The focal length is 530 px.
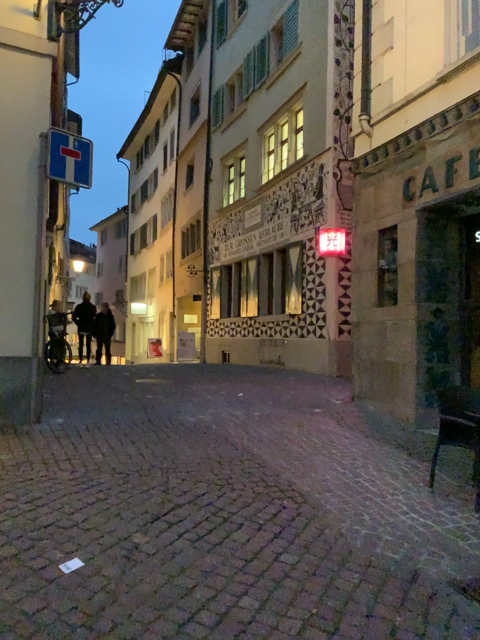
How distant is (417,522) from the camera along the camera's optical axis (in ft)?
11.5

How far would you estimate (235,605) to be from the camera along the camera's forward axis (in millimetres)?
2406

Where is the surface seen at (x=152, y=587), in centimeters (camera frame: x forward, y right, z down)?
(247, -40, 128)

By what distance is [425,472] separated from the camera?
4.45 meters

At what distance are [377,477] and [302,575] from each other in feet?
5.80

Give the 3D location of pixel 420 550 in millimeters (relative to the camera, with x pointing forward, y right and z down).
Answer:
(3111, 1060, 1388)

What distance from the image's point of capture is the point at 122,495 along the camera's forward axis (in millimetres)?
3568

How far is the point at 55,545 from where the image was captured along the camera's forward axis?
2768 mm

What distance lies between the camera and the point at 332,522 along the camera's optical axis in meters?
3.43

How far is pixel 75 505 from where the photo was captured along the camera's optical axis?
130 inches

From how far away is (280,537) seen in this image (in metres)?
3.15

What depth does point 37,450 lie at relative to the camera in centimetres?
441

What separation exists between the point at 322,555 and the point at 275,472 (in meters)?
1.39

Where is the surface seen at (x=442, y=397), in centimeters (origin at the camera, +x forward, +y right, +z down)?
(407, 156, 65)
